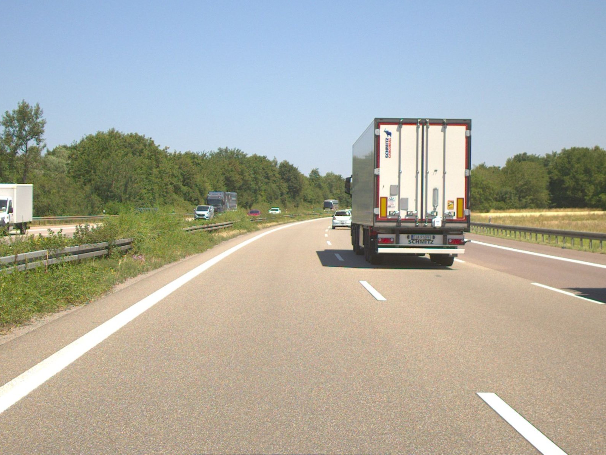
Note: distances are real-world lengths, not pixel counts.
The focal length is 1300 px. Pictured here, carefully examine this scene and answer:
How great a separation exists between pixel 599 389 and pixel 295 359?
3262 millimetres

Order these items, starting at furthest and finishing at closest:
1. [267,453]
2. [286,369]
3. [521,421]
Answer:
[286,369] > [521,421] > [267,453]

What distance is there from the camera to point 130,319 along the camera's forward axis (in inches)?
703

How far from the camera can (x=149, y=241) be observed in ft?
127

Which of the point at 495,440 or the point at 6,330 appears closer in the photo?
the point at 495,440

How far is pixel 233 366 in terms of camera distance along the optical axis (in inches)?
495

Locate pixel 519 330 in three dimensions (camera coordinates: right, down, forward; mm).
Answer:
(2799, 1316, 16867)

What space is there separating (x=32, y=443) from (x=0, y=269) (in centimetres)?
1057

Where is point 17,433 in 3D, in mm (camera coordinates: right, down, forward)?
(-1931, 1388, 8760)

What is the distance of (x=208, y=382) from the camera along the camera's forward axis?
451 inches

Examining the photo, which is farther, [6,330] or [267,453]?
[6,330]

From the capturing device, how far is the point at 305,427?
914cm

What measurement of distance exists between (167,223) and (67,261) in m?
21.8

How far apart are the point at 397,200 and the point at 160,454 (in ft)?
85.0

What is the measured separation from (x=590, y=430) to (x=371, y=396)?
203 centimetres

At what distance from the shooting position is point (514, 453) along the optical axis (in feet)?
26.9

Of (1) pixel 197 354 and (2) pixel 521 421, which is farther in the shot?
(1) pixel 197 354

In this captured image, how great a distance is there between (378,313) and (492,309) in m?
2.09

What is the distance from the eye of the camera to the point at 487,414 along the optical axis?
9837mm

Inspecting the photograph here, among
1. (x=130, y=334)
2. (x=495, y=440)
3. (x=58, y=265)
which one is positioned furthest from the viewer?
(x=58, y=265)

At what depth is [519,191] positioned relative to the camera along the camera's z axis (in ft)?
110

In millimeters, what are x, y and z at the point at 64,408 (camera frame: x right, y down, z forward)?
(-1805, 1358, 9799)

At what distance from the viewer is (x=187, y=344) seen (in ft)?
47.7
